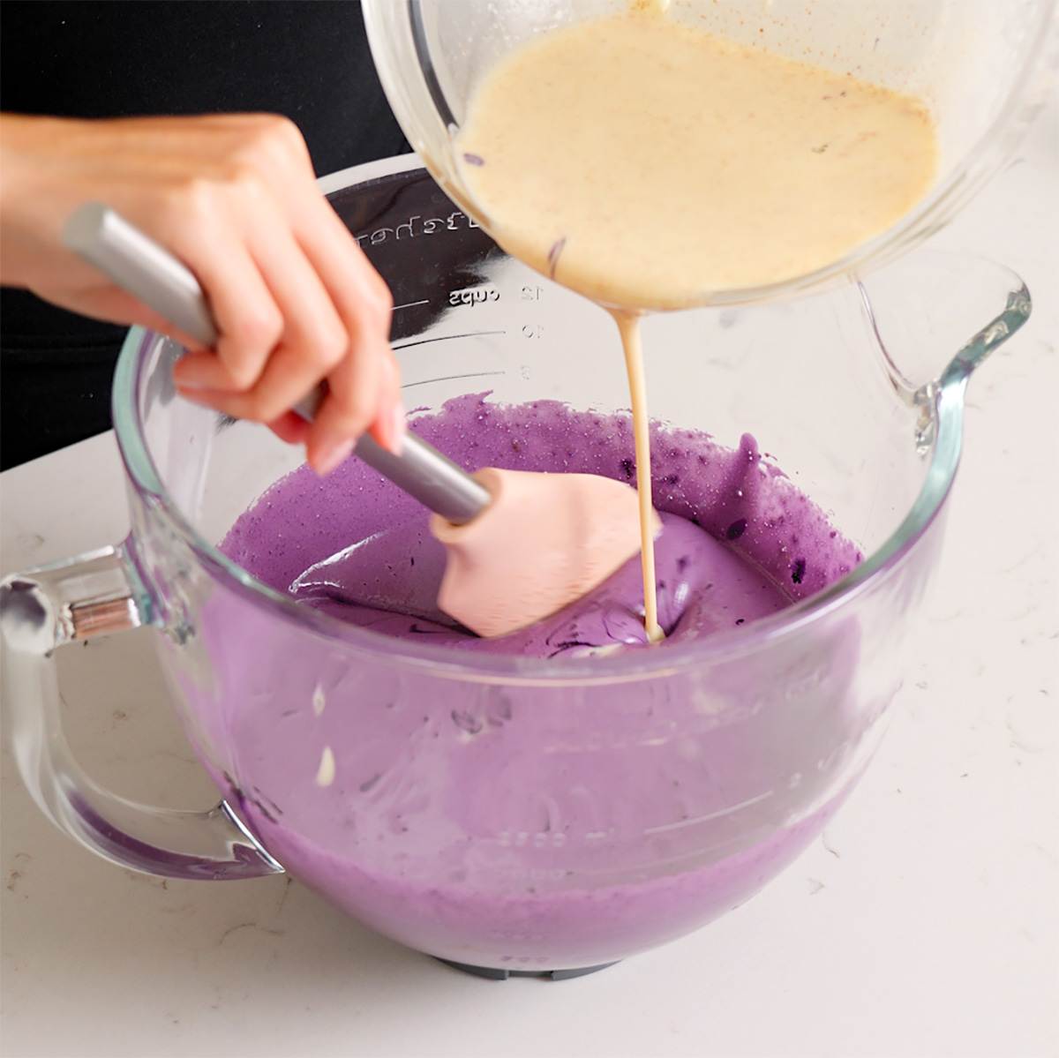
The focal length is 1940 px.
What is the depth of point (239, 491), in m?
0.653
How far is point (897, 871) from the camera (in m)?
0.615
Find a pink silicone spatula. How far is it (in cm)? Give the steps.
Pixel: (473, 516)
Endpoints: (67, 223), (597, 583)
Apparent size = sqrt((597 - 67)**2 + (583 - 223)**2) = 641 px
True size ~ 20.5 cm
Distance = focal length * true size / apparent size = 1940 * 20.5 / 641 = 62.0 cm
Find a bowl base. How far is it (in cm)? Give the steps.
Pixel: (524, 973)
Endpoints: (438, 961), (615, 964)
Apparent size = sqrt((615 - 438)**2 + (964 - 961)**2) = 177 px
True size ~ 5.3 cm
Distance = focal length * true size / apparent size = 1940 * 5.3 / 177 = 58.1 cm
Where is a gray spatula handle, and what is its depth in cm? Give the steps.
Pixel: (196, 320)
Endpoints: (72, 218), (476, 513)
Apparent size = sqrt((476 - 72)**2 + (513 - 218)**2) = 500 px
True size ~ 11.7 cm
Distance = focal length * true size / apparent size = 1940 * 11.7 / 500 = 45.4 cm
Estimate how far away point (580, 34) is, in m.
0.586
